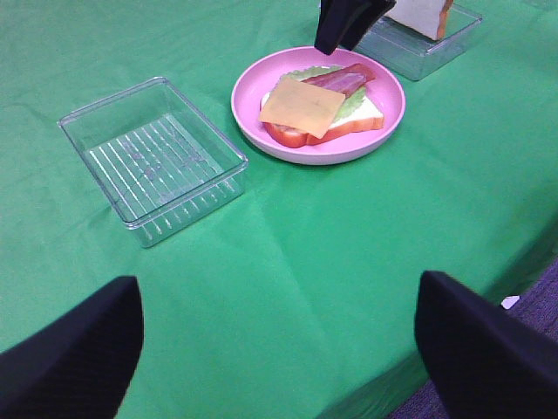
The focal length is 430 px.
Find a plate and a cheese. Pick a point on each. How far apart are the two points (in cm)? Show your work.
Plate: pixel (384, 91), depth ~ 54.3 cm
Cheese: pixel (299, 105), depth ~ 52.1 cm
Offset across the image ~ 11.1 cm
Depth offset = 54.3 - 52.1 = 2.2 cm
Straight-line distance = sqrt(offset across the image**2 + depth offset**2) = sqrt(11.1**2 + 2.2**2) = 11.3 cm
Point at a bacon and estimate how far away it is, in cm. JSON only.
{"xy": [343, 80], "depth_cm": 54.5}
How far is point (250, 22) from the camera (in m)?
0.708
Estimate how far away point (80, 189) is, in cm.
47.8
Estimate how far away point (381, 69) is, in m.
0.556
